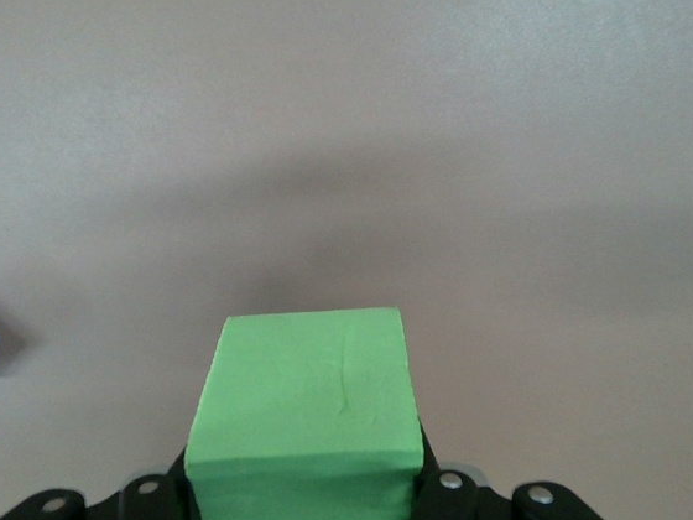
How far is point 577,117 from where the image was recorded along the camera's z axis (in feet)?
0.948

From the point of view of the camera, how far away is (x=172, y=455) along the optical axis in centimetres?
43.4

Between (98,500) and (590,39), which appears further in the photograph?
(98,500)

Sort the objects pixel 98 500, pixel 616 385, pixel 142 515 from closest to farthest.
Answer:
pixel 142 515 < pixel 616 385 < pixel 98 500

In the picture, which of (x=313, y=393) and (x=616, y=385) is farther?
(x=616, y=385)

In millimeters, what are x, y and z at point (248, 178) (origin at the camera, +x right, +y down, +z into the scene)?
(-69, -57, 335)

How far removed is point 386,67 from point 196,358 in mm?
268

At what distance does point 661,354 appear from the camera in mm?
330

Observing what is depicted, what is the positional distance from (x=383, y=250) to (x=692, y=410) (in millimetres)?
249

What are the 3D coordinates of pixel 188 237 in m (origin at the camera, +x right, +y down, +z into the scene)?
(-0.118, -0.017, 0.358)

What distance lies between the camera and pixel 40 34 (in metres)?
0.324

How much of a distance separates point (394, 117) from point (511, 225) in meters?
0.105

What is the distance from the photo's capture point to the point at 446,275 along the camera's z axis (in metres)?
0.336

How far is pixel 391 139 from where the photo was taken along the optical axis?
12.24 inches

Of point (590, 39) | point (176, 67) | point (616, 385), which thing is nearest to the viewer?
point (590, 39)

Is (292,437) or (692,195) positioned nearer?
(292,437)

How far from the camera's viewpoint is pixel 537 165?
11.89 inches

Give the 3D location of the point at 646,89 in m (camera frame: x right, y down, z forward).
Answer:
(0.176, -0.100, 0.278)

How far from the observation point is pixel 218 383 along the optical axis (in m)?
0.139

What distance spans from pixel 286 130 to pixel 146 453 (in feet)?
1.066

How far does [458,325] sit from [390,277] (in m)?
0.060

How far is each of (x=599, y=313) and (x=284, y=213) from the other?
0.752 ft

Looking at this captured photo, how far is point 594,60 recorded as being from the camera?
0.277 m
